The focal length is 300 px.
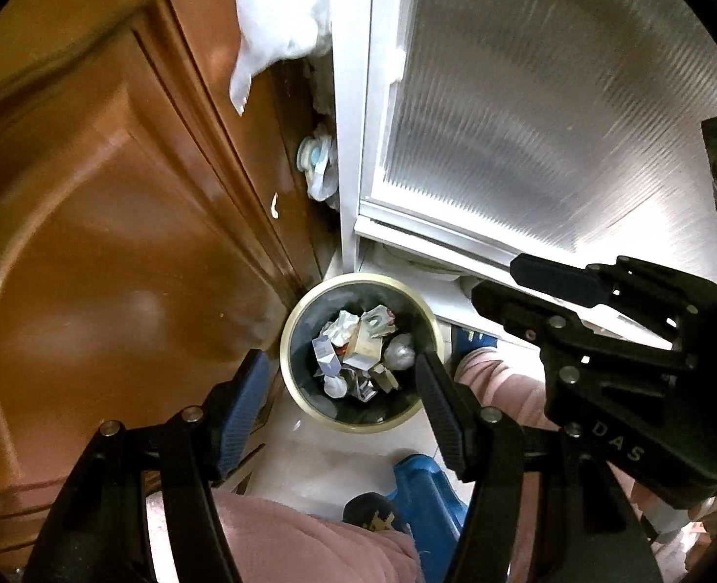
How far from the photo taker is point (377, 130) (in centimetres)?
16.8

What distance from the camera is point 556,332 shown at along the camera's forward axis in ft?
0.333

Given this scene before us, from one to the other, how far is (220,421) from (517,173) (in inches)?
8.09

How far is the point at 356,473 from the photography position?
1.879 ft

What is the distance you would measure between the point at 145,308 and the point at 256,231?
117 millimetres

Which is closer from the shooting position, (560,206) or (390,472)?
(560,206)

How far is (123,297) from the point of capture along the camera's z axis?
11.8 centimetres

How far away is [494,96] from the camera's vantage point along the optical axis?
4.81 inches

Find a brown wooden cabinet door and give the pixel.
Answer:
(107, 260)

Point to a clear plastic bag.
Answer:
(274, 25)

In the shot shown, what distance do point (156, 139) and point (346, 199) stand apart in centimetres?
17.2

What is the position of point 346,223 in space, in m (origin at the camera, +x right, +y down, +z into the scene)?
(-0.011, -0.066, 0.291)

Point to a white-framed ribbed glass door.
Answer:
(523,138)

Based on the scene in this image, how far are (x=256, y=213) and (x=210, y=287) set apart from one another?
0.217 ft

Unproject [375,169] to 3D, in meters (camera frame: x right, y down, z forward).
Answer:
(0.013, -0.089, 0.207)

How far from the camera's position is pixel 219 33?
0.086 metres

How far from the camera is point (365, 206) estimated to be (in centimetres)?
25.9

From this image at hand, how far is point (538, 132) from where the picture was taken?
13.1 centimetres

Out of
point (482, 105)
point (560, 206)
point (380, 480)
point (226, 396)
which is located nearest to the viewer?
point (226, 396)

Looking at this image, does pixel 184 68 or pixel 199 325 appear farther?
pixel 199 325
